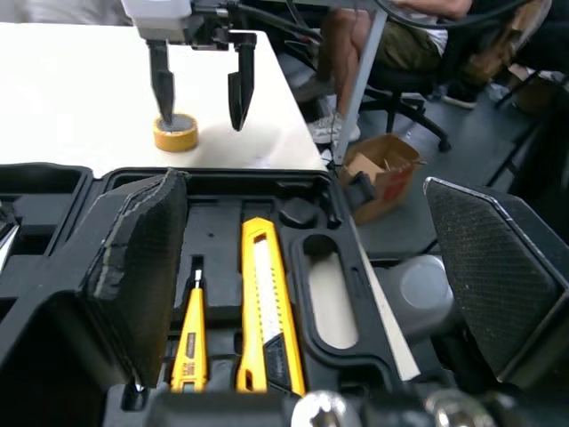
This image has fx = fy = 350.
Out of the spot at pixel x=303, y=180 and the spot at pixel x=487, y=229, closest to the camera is the spot at pixel x=487, y=229.
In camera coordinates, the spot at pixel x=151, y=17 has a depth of 0.24 metres.
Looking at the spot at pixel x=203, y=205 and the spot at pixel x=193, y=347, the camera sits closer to the spot at pixel x=193, y=347.
